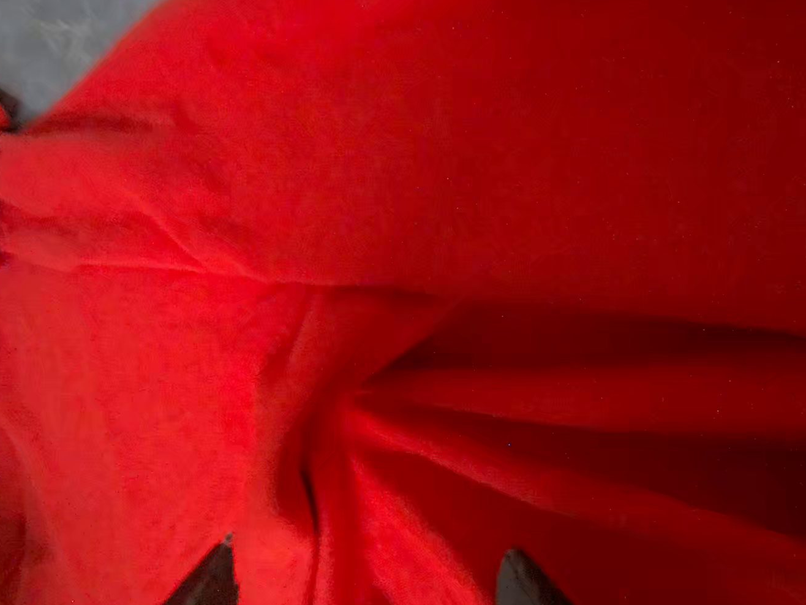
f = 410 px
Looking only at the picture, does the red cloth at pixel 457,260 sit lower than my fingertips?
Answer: No.
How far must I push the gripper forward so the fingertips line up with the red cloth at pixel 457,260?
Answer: About 4.5 cm.
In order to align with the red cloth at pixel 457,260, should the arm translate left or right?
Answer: Looks like right.
